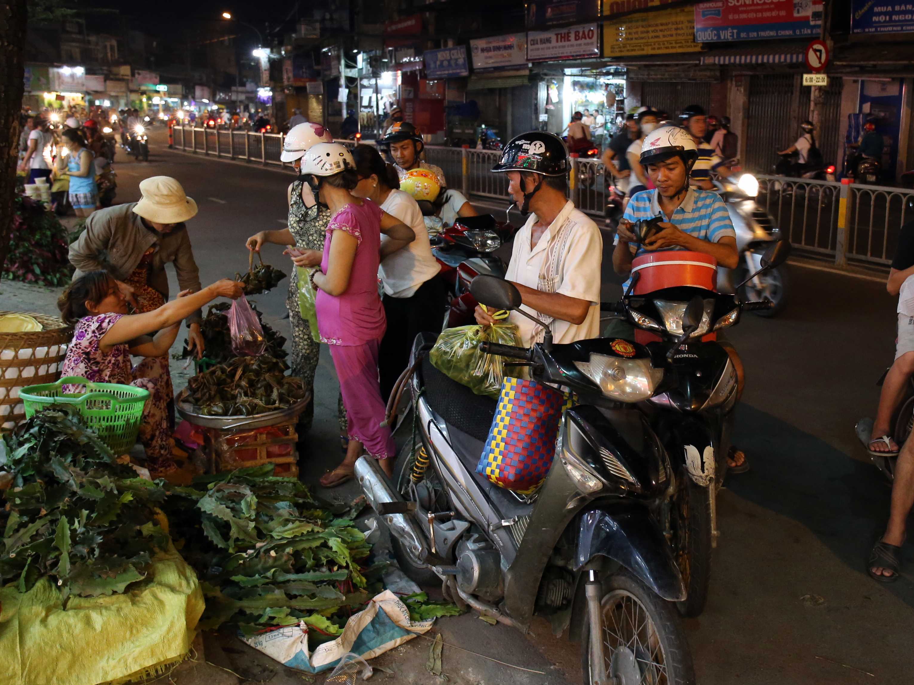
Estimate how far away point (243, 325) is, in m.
5.430
